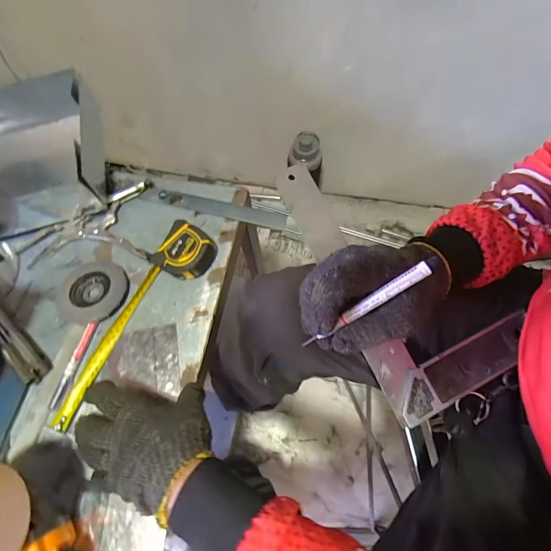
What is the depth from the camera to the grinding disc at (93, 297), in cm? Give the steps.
Edges: (57, 293), (128, 293)
Real size across the line of sight ≈ 9.9 cm
Size in the image = 128 - 57 = 71 px
Focal length ≈ 340 px
Distance from the camera = focal length * real size / size in the image = 340 * 9.9 / 71 = 47.4 cm
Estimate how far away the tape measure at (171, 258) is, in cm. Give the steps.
Edges: (195, 225), (64, 432)
Real size across the line of sight ≈ 31.7 cm
Size in the image = sqrt((195 - 64)^2 + (432 - 225)^2) = 245 px
Distance from the camera = focal length * real size / size in the image = 340 * 31.7 / 245 = 44.0 cm
